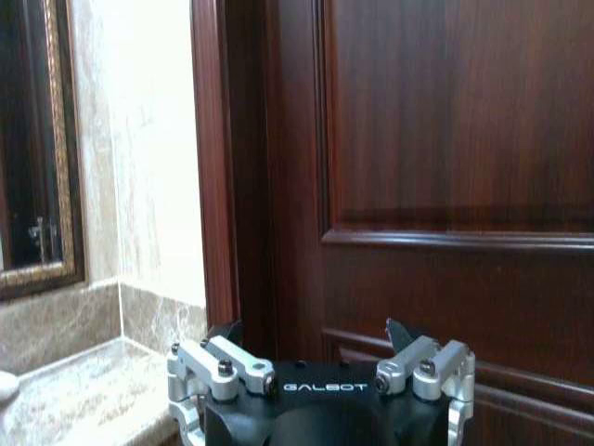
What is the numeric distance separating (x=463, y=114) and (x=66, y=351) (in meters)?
0.887

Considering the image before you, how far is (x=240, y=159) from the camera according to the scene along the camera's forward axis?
56.7 centimetres

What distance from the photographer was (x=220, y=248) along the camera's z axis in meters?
0.557

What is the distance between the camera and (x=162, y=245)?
27.42 inches

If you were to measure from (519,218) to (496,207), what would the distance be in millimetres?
28

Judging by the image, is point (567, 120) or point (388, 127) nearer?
point (567, 120)

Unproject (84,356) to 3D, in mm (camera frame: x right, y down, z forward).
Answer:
(-509, 226, 711)

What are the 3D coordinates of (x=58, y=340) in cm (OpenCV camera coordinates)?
(-55.4, 19.1, 68.8)

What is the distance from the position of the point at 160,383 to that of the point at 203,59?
0.477 meters

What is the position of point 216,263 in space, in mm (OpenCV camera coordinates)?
(-155, 48, 565)

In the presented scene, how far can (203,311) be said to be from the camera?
23.71 inches

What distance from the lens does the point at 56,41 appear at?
0.679 m

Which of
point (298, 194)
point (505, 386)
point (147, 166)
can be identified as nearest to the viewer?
point (505, 386)

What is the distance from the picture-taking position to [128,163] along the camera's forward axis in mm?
768

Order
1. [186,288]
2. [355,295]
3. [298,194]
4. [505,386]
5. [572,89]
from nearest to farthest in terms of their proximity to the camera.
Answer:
1. [572,89]
2. [505,386]
3. [355,295]
4. [298,194]
5. [186,288]

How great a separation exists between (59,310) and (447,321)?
2.663 ft

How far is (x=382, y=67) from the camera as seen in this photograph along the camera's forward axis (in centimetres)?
48.3

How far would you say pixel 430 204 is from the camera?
0.457 meters

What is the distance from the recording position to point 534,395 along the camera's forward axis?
400 millimetres

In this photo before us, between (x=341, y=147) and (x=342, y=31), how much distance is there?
0.481 feet

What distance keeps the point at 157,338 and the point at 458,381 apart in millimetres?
686

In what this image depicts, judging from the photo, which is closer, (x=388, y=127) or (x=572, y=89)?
(x=572, y=89)

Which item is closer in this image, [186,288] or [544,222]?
[544,222]
